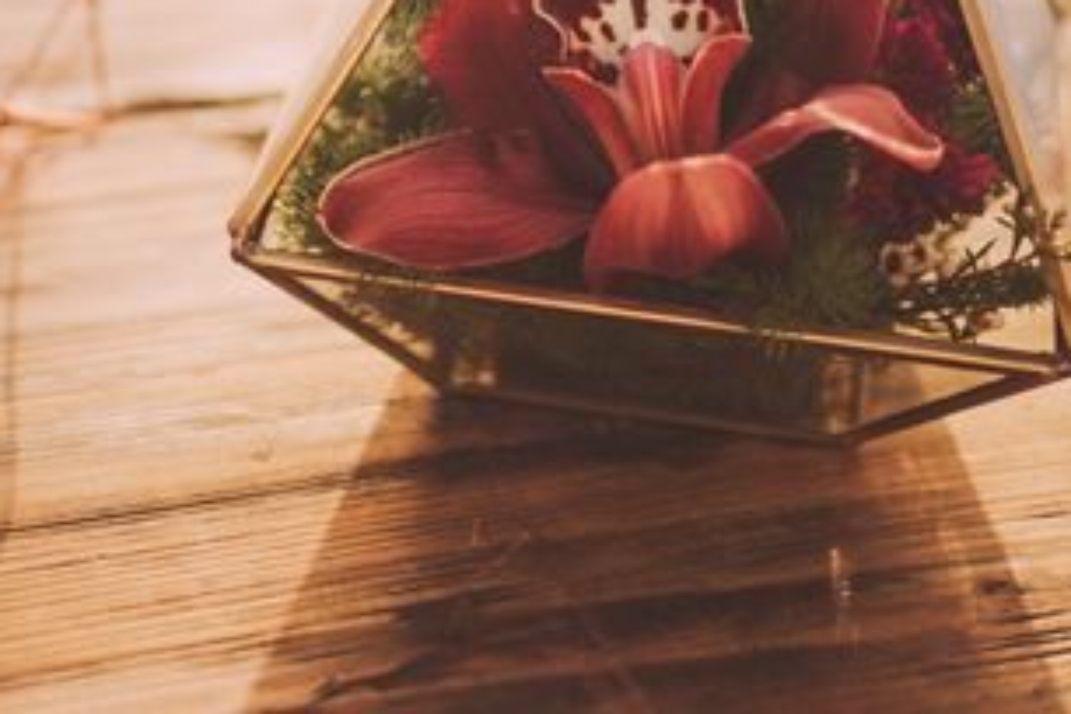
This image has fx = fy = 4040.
the red orchid flower at (621, 110) → the glass terrarium at (705, 15) length:
0.9 inches
the red orchid flower range from camera:
26.5 inches
the spot at pixel (586, 295) z-depth:
27.0 inches
lens-to-glass terrarium at (705, 15) distance:
26.7 inches
camera-to-spot at pixel (386, 428) distance:
28.2 inches
the spot at pixel (586, 295)–the spot at pixel (155, 330) distance:
3.7 inches
the spot at pixel (155, 330) camera depth:
29.3 inches
lens-to-spot at pixel (698, 386) distance:
28.0 inches
